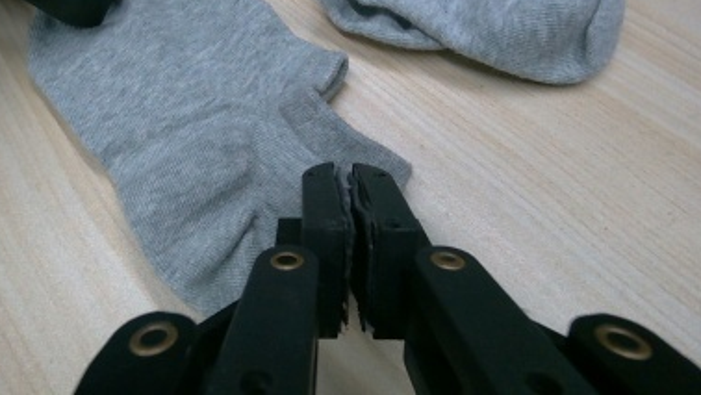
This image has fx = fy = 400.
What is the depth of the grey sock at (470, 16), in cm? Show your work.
True span ≈ 9.0 cm
Endpoints: (331, 16), (622, 16)
Span in the image = 622 - 331 = 291 px
Distance = focal length * true span / span in the image = 400 * 9.0 / 291 = 12.4 cm
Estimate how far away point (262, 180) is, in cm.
10.0
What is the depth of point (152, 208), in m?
0.096
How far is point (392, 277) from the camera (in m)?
0.071
